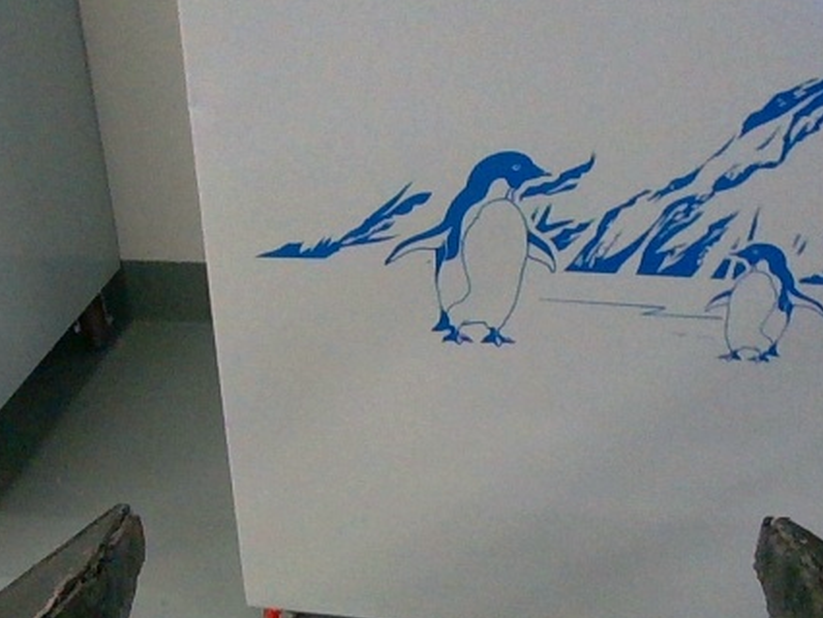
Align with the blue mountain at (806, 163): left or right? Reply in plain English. Right for the blue mountain at (806, 163).
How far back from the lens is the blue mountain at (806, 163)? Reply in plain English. It's roughly 40.5 cm from the lens.
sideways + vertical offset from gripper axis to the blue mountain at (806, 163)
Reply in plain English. It's 21.7 cm to the right and 3.5 cm down.
